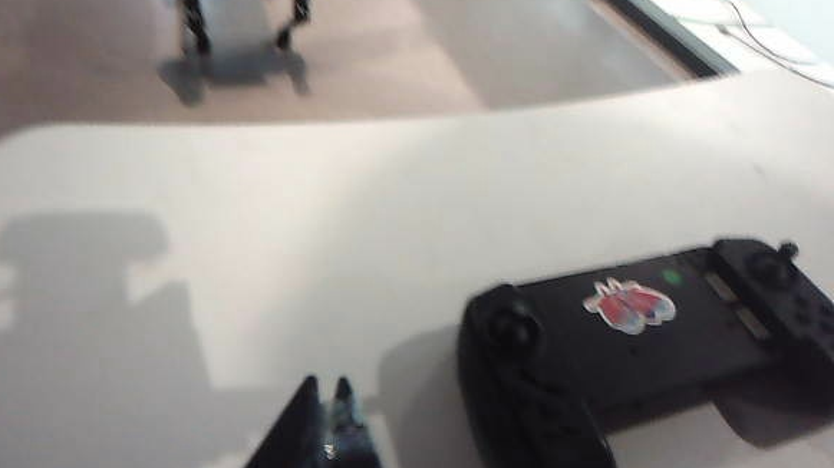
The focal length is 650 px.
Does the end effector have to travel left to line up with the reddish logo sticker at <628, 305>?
no
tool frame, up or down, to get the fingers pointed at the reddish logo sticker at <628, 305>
down
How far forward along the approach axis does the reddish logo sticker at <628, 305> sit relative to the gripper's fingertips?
21.3 centimetres
